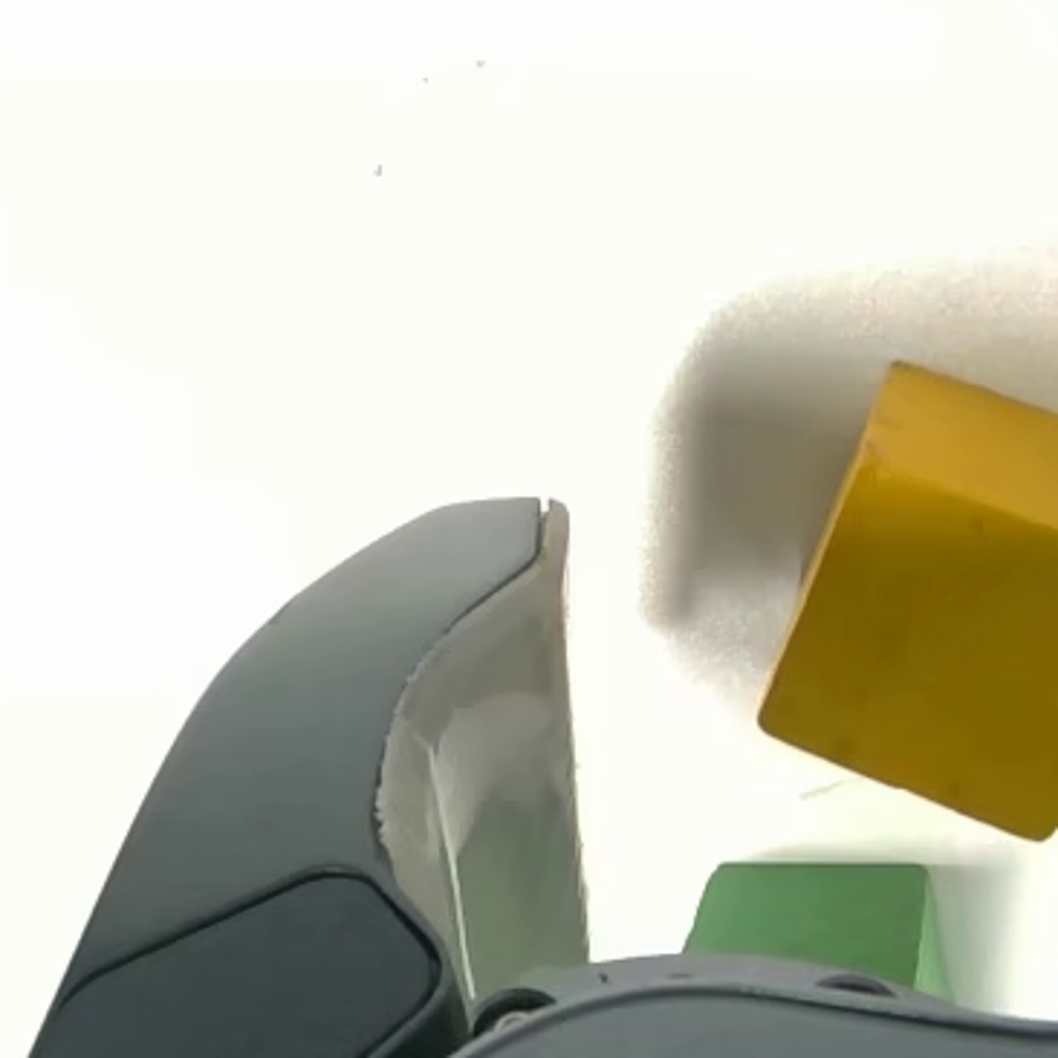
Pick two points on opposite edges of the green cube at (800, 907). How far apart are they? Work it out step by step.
Actual span: about 4.2 cm
Opposite edges: (704, 891), (934, 931)
Apparent span = sqrt((934 - 704)^2 + (931 - 891)^2) = 233 px
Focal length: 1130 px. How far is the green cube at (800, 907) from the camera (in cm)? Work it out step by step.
Depth = focal length * actual span / apparent span = 1130 * 4.2 / 233 = 20.4 cm
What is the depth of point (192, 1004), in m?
0.067
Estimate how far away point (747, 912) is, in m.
0.202
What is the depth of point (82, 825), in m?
0.276
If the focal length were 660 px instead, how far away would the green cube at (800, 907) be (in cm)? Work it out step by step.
Depth = focal length * actual span / apparent span = 660 * 4.2 / 233 = 11.9 cm
